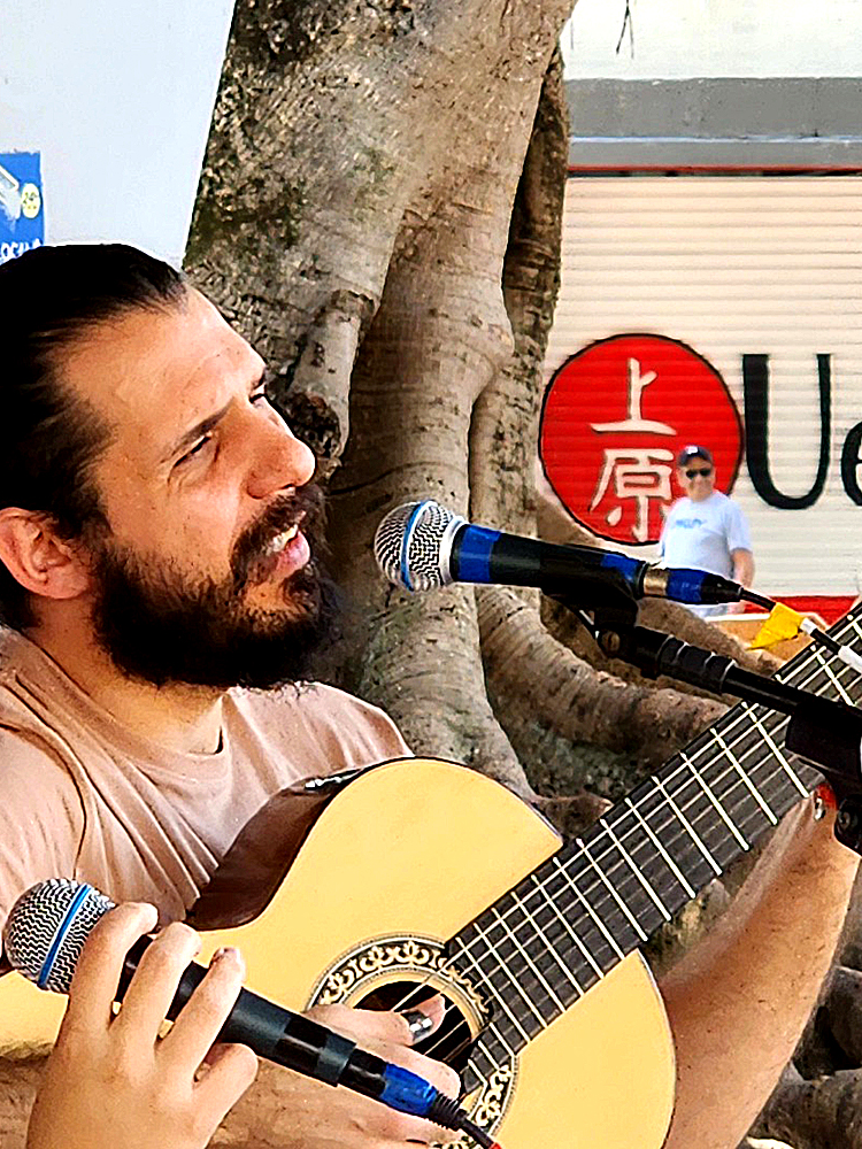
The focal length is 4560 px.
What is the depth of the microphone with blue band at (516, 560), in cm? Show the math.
Edges: (378, 567), (738, 584)
True size ~ 19.0 cm
Size in the image = sqrt((738 - 378)**2 + (584 - 567)**2) = 360 px
Depth = focal length * true size / size in the image = 4560 * 19.0 / 360 = 240.7 cm
